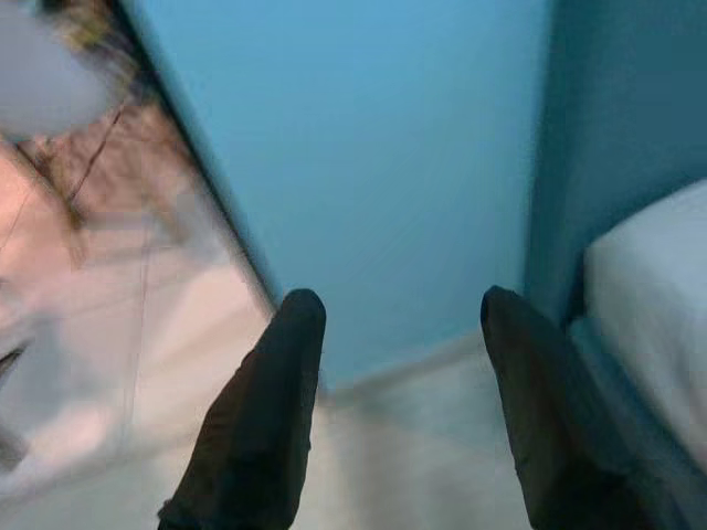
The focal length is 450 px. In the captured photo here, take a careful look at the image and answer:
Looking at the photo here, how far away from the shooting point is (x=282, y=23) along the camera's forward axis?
42.0cm

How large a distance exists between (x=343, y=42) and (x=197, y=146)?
187mm

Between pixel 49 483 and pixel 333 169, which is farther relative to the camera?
pixel 49 483

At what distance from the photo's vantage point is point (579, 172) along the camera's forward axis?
0.539 meters

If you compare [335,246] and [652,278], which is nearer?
[652,278]

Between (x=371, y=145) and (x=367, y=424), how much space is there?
0.555 m

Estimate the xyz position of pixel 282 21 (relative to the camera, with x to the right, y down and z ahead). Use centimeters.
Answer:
(-7.0, -22.6, 41.8)

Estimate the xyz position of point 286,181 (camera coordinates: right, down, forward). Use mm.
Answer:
(-85, -99, 541)

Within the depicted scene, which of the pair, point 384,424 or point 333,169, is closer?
point 333,169

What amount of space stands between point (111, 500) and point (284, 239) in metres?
0.654

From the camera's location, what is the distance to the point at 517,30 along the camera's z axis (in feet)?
1.610

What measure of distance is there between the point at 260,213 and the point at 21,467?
845mm

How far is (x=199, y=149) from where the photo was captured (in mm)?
485

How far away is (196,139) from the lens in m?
0.476

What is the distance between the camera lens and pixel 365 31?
1.462ft

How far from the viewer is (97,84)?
1.037 meters

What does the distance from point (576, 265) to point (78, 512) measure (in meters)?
0.979

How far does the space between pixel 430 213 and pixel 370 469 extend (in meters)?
0.481

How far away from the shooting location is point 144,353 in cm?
109.1

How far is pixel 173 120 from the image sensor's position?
1.504 feet

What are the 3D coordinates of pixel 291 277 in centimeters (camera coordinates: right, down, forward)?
(-9.6, 2.0, 65.3)

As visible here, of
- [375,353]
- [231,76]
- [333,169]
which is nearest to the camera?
[231,76]

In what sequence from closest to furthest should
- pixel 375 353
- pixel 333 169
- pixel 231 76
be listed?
1. pixel 231 76
2. pixel 333 169
3. pixel 375 353
